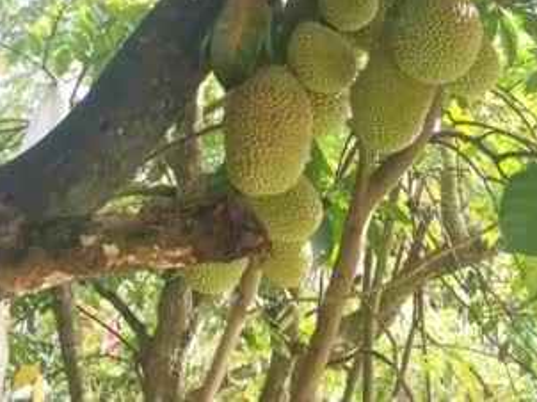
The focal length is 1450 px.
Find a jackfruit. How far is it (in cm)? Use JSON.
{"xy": [267, 132], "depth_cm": 316.7}
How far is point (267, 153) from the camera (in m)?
3.189
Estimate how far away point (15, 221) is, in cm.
303.0
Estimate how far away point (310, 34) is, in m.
3.318
